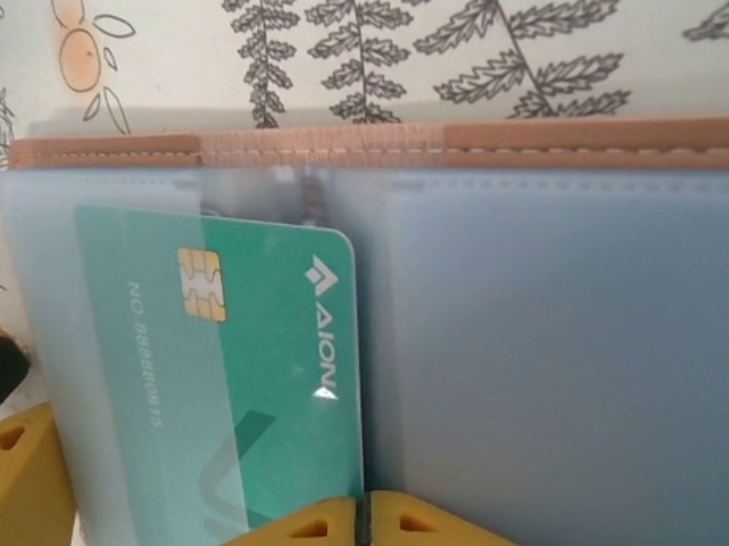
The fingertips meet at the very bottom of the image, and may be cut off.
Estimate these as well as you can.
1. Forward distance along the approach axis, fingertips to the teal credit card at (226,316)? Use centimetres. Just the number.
1.4
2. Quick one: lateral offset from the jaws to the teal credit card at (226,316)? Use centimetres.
2.1 to the left
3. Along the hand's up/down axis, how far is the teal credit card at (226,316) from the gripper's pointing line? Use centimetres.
2.9 up
